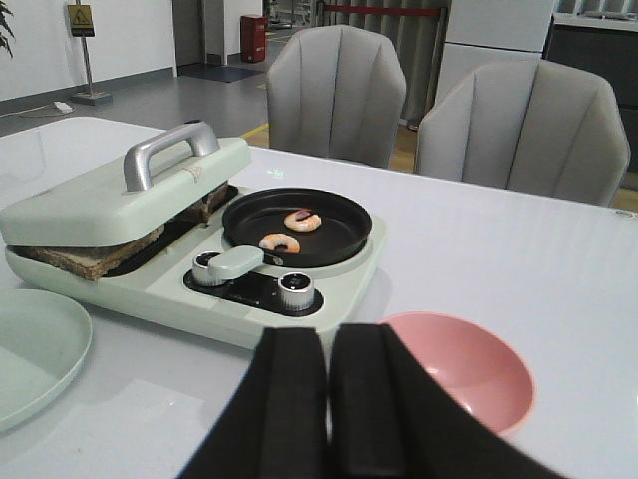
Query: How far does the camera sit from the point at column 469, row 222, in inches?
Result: Depth: 29.2 in.
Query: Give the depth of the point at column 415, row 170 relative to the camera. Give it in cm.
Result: The point at column 415, row 170 sits about 128.5 cm away.
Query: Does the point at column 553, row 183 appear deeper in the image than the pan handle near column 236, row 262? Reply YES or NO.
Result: YES
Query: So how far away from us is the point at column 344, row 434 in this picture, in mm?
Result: Somewhere near 78 mm.
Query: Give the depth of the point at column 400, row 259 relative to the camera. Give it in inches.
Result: It's 24.7 in away.
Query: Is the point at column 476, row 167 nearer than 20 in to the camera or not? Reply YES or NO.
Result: NO
